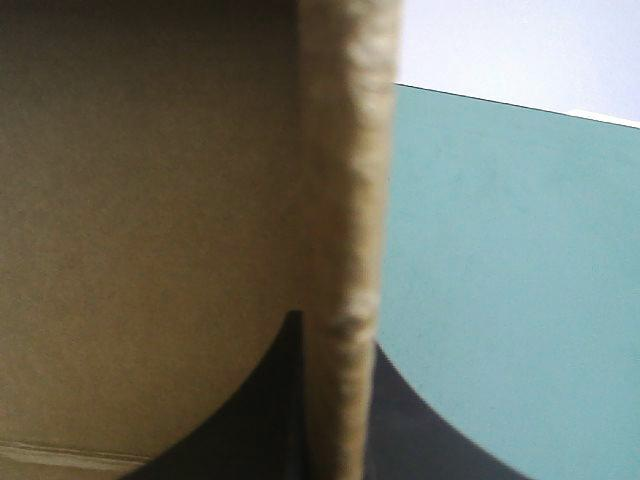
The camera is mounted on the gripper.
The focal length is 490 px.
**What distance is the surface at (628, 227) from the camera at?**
~53.2 cm

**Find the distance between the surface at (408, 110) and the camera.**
~59.5 cm

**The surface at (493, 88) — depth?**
~60.8 cm

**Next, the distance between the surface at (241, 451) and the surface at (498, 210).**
~51.6 cm

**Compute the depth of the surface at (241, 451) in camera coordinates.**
~6.5 cm

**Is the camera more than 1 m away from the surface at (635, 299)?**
no

